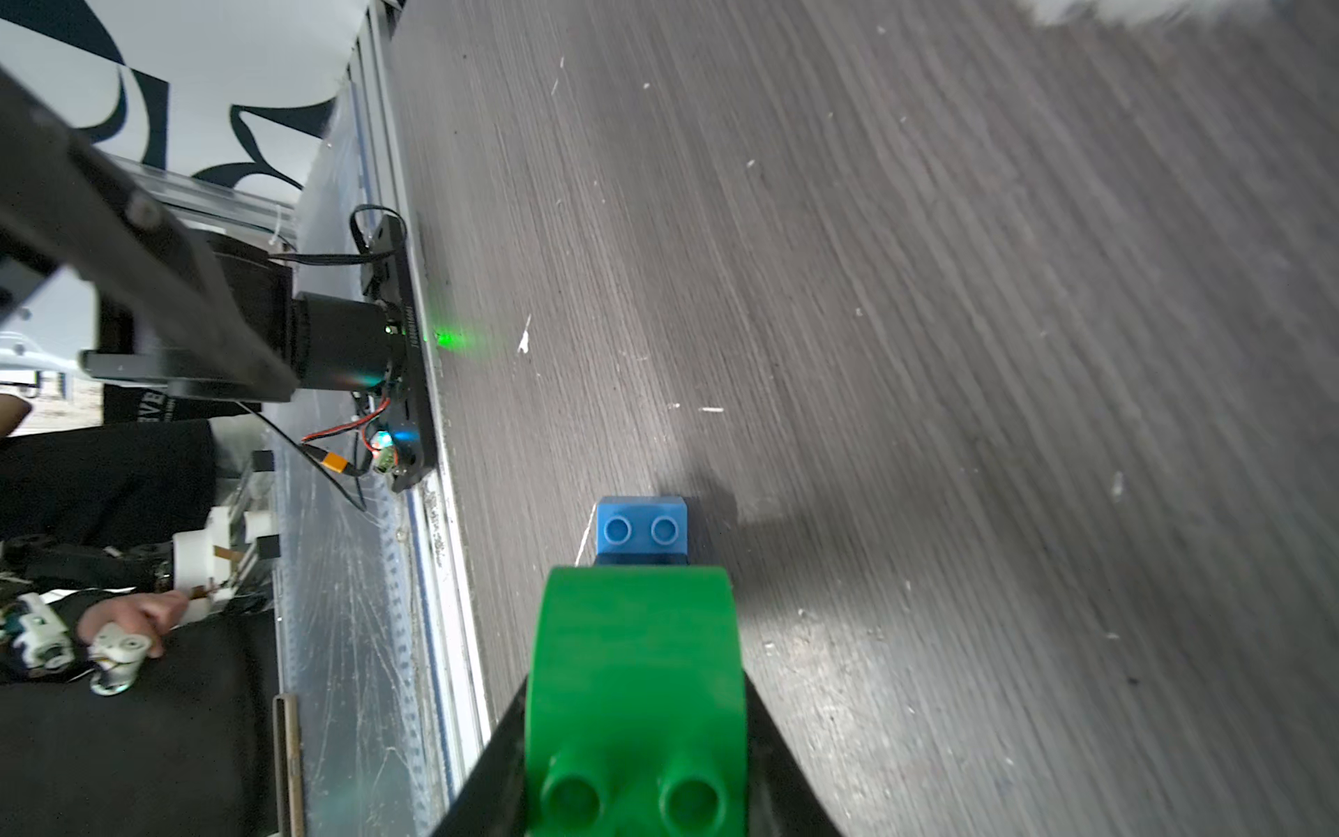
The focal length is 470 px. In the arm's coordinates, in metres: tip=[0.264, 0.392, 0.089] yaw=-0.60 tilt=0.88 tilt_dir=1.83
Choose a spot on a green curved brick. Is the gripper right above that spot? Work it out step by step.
Green curved brick: pixel (634, 699)
Going straight down, the gripper lands at: (802, 606)
Gap right in the picture ≈ 0.017 m (measured in the arm's xy plane; from this camera angle, the point appears left of the landing spot)
Gap up in the picture ≈ 0.012 m (measured in the arm's xy plane; from this camera angle, the point appears below the landing spot)
Picture right, in the arm's axes = (cos(yaw), sin(yaw)) = (cos(-0.60), sin(-0.60)) = (0.825, -0.565)
Picture up, in the arm's axes = (-sin(yaw), cos(yaw)) = (0.565, 0.825)
Move = gap right * picture right + gap up * picture up = 0.017 * (0.825, -0.565) + 0.012 * (0.565, 0.825) = (0.021, 0.000) m
Goal = tip + move = (0.264, 0.392) + (0.021, 0.000) = (0.285, 0.392) m
Length of the move = sqrt(0.021^2 + 0.000^2) = 0.021 m
Lined up (within 0.02 m)? 0.021 >= 0.02, so no
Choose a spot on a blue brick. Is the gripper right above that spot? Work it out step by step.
Blue brick: pixel (639, 524)
Going straight down, the gripper lands at: (802, 606)
Gap right in the picture ≈ -0.045 m
Gap up in the picture ≈ 0.022 m
Picture right, in the arm's axes = (cos(yaw), sin(yaw)) = (cos(-0.60), sin(-0.60)) = (0.825, -0.565)
Picture up, in the arm's axes = (-sin(yaw), cos(yaw)) = (0.565, 0.825)
Move = gap right * picture right + gap up * picture up = -0.045 * (0.825, -0.565) + 0.022 * (0.565, 0.825) = (-0.025, 0.044) m
Goal = tip + move = (0.264, 0.392) + (-0.025, 0.044) = (0.239, 0.436) m
Length of the move = sqrt((-0.025)^2 + 0.044^2) = 0.051 m
Lined up (within 0.02 m)? 0.051 >= 0.02, so no
